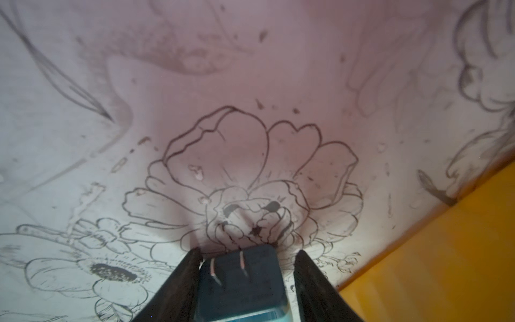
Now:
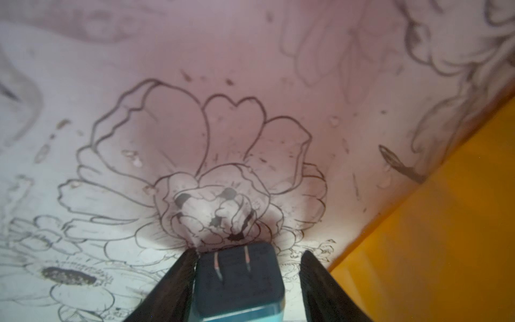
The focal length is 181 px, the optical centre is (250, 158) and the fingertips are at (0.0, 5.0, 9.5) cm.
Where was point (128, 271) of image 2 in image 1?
[166, 271]
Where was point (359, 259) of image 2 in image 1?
[383, 273]
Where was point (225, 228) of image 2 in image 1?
[263, 237]
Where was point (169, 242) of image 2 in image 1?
[210, 247]
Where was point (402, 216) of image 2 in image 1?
[428, 235]
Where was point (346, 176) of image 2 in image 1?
[383, 196]
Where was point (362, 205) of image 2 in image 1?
[392, 222]
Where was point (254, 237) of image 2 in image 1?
[287, 246]
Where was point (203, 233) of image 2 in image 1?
[241, 241]
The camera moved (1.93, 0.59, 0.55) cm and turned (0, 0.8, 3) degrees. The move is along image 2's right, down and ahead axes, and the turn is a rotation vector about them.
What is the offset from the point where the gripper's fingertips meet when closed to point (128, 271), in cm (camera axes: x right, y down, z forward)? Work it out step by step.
Same point in image 1: (166, 271)
Lens distortion: small
Corrected for the turn = (166, 271) rotated by (0, -0.8, -3) degrees = (169, 276)
Shift in x = 169 - 128 = 41 px
Pixels from centre = 169 - 250 = -81 px
Depth = (focal length × move right - pixels from centre × move ahead) / shift = (181 × 1.93 - (-81) × 0.55) / 41 = (349.33 - (-44.55)) / 41 = 393.88 / 41 = 9.6 cm
Right of the camera ≈ -6.5 cm
Down from the camera ≈ 5.6 cm
From the fingertips = (right, down, depth) - fingertips = (-6.5, 5.6, 9.6) - (0.0, 5.0, 9.5) = (-6.5, 0.6, 0.1) cm
Is that point where the fingertips would close? no
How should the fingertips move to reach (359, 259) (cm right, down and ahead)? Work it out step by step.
Same point in image 1: (383, 273)
Lens distortion: small
Corrected for the turn = (383, 273) rotated by (0, -0.8, -3) degrees = (385, 265)
Shift in x = 385 - 359 = 26 px
Pixels from centre = 385 - 250 = 135 px
Depth = (focal length × move right - pixels from centre × move ahead) / shift = (181 × 1.93 - 135 × 0.55) / 26 = (349.33 - 74.25) / 26 = 275.08 / 26 = 10.6 cm
Right of the camera ≈ 6.4 cm
Down from the camera ≈ 5.6 cm
From the fingertips = (right, down, depth) - fingertips = (6.4, 5.6, 10.6) - (0.0, 5.0, 9.5) = (6.4, 0.6, 1.1) cm
Is that point where the fingertips would close? no
